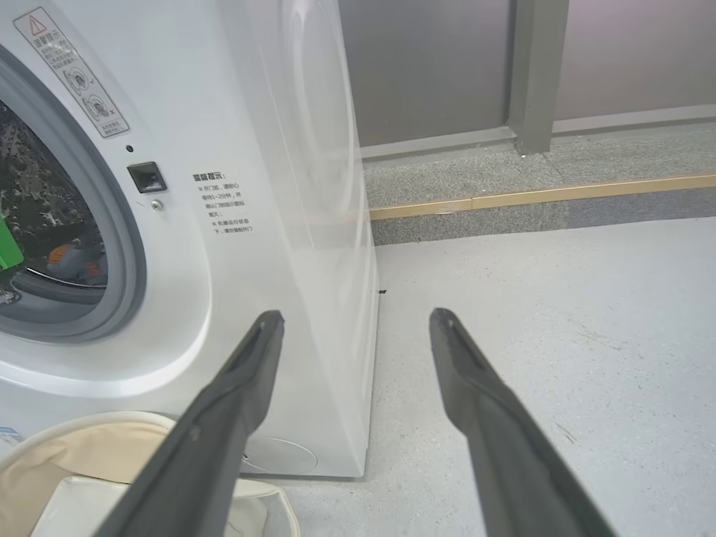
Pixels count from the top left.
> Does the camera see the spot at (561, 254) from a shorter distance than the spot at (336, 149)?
no
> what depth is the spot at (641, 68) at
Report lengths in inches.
37.4
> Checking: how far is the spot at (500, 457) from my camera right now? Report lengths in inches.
2.7
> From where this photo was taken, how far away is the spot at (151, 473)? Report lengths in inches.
2.4
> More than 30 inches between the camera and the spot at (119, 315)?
no
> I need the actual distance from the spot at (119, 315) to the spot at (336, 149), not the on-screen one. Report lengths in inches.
12.0
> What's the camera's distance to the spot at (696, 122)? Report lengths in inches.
40.0
